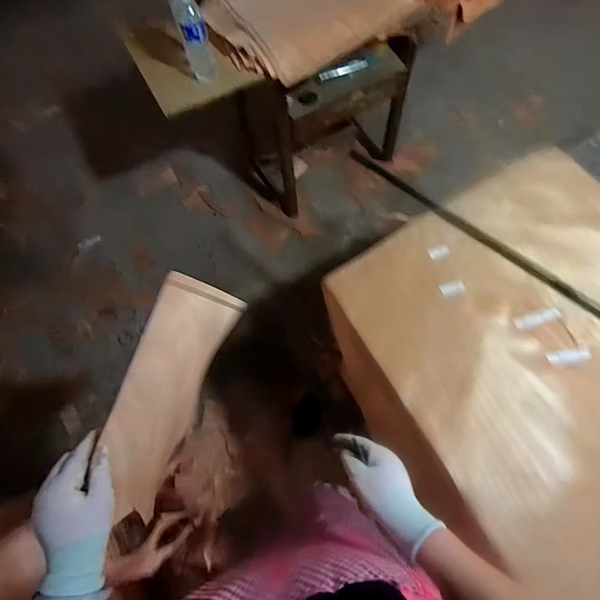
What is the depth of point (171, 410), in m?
0.52
